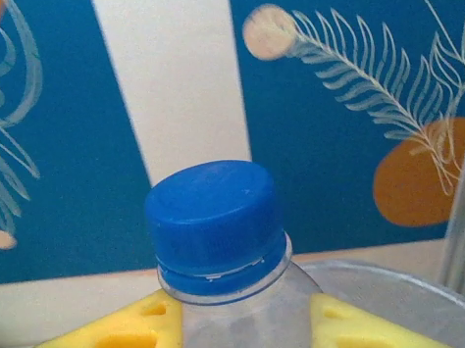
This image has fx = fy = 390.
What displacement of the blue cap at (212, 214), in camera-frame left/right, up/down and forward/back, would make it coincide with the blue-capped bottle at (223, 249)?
2 mm right, then 7 mm down, then 1 mm forward
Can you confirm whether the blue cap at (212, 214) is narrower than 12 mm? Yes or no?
no
